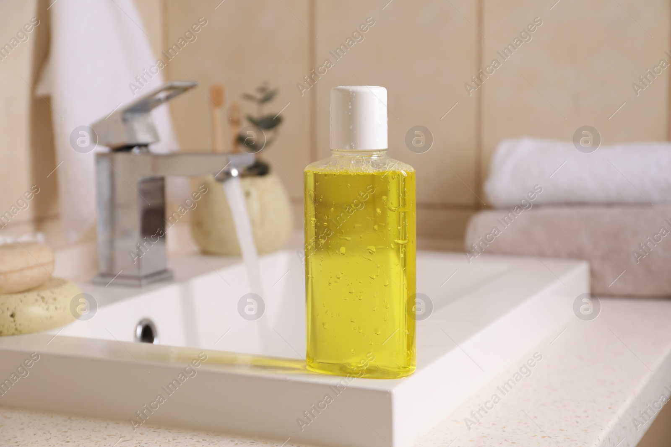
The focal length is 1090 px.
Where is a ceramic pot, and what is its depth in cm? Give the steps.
Pixel: (258, 208)
Edge pixels: (192, 227), (290, 207)
Span in pixels = √((290 − 192)² + (227 − 207)²) = 100 px
True span ≈ 8.9 cm
Distance = focal length × true span / span in pixels = 1090 × 8.9 / 100 = 97.0 cm
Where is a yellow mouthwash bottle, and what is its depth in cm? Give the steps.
Pixel: (359, 246)
Edge pixels: (357, 86), (363, 375)
Span in pixels = √((363 − 357)² + (375 − 86)²) = 289 px
True span ≈ 16.4 cm
Distance = focal length × true span / span in pixels = 1090 × 16.4 / 289 = 61.9 cm
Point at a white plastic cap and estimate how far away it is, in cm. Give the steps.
Pixel: (358, 117)
Edge pixels: (357, 85), (359, 149)
Span in pixels = √((359 − 357)² + (149 − 85)²) = 64 px
True span ≈ 3.6 cm
Distance = focal length × true span / span in pixels = 1090 × 3.6 / 64 = 61.3 cm
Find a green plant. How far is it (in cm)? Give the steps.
Pixel: (261, 124)
Edge pixels: (255, 174), (265, 81)
Span in pixels = √((265 − 255)² + (174 − 81)²) = 94 px
True span ≈ 8.7 cm
Distance = focal length × true span / span in pixels = 1090 × 8.7 / 94 = 100.9 cm
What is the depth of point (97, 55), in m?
0.936
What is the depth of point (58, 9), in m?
0.913
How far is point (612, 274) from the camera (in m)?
0.906
